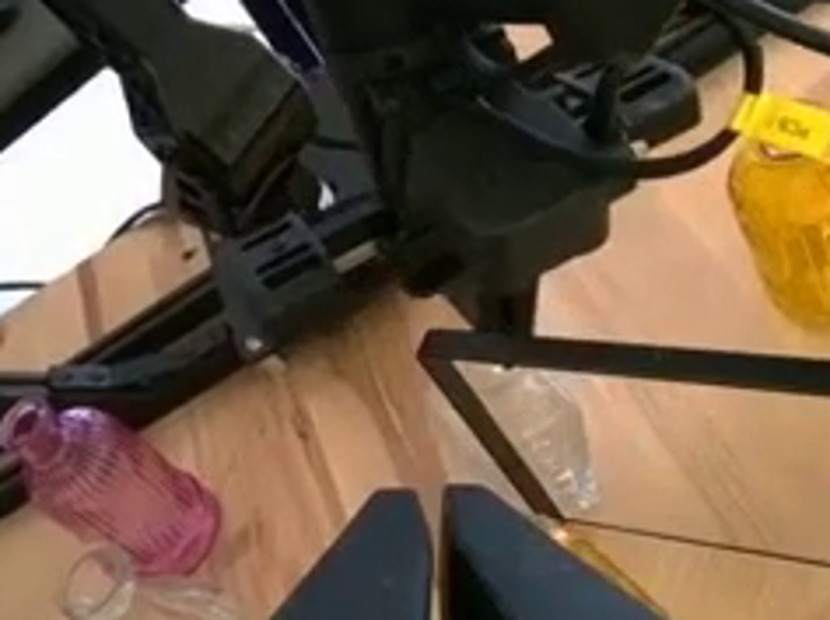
What's your best estimate of how long the pink vase at (106, 485) is?

Roughly 13.1cm

Test: the pink vase at (106, 485) width greater than 10cm? Yes or no?

No

Report the depth value at the pink vase at (106, 485).

Roughly 56.9cm

